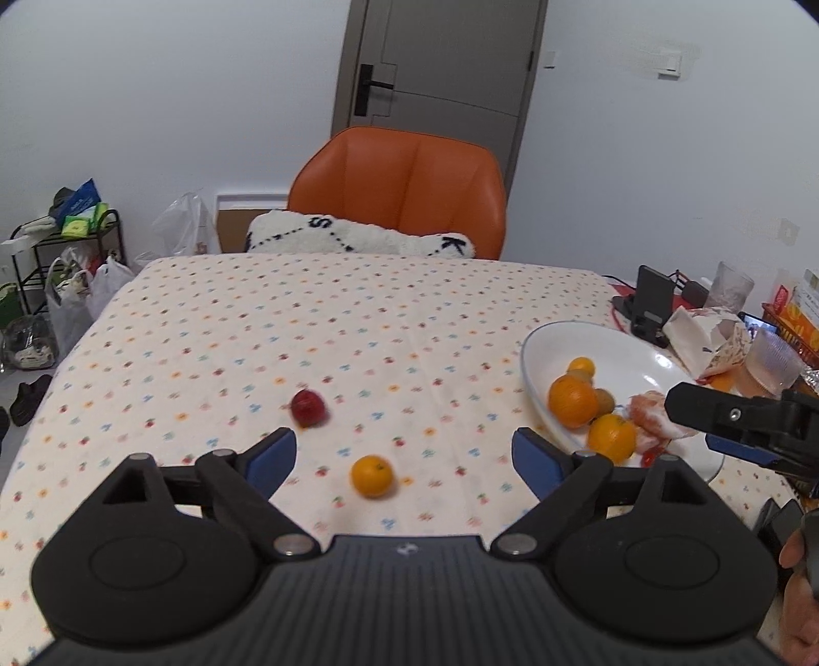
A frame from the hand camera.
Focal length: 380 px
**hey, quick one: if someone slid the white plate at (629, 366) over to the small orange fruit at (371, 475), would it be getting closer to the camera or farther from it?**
closer

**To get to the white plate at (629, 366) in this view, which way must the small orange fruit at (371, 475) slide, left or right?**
right

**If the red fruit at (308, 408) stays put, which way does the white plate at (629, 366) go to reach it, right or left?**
left

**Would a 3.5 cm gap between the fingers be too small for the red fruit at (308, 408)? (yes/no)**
no

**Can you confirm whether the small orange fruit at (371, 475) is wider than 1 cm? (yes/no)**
yes

